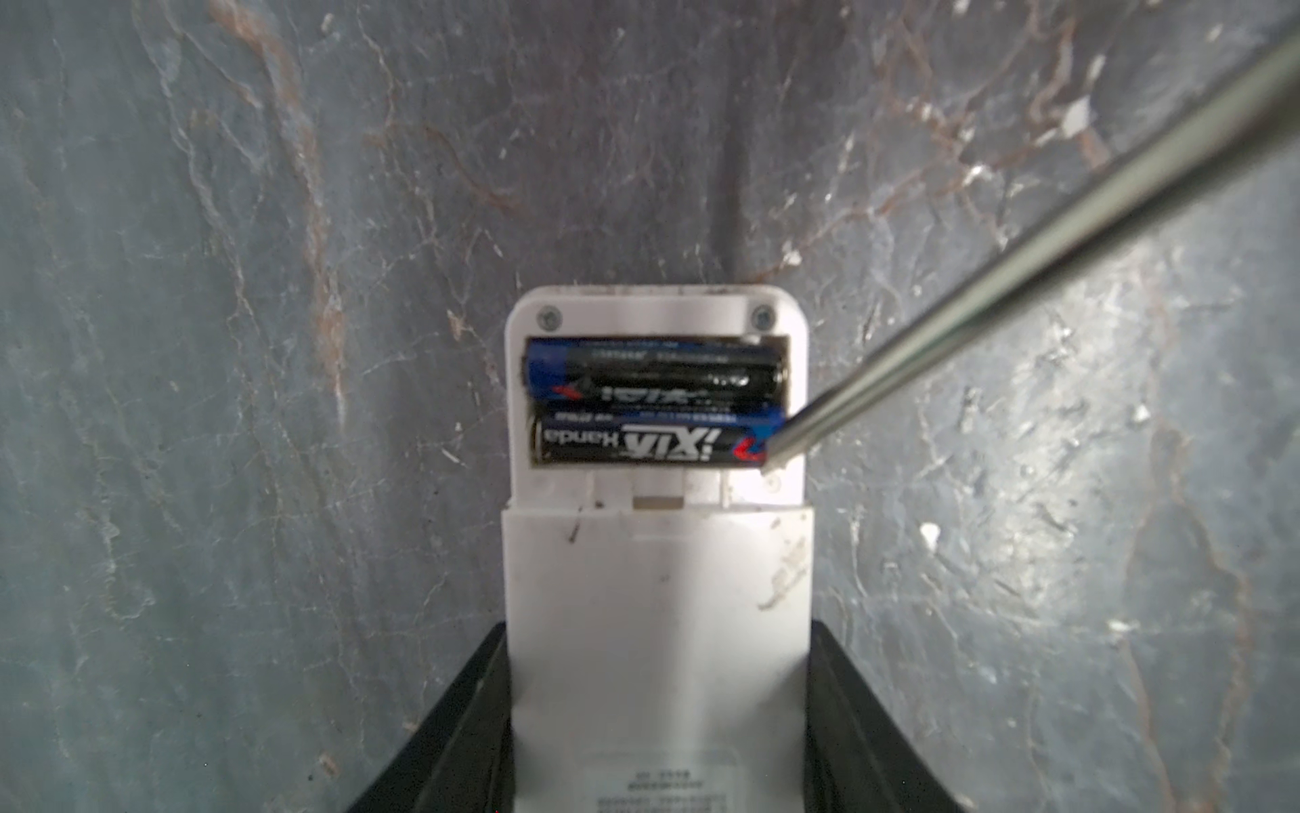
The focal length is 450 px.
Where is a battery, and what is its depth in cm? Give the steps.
Pixel: (575, 433)
Endpoints: (534, 434), (769, 436)
Apparent size = sqrt((769 - 534)^2 + (436 - 434)^2) = 235 px
Actual size ≈ 4.1 cm
Depth = focal length * actual size / apparent size = 450 * 4.1 / 235 = 7.9 cm
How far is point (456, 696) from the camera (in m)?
0.07
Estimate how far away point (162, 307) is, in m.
0.14
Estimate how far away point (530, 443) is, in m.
0.08
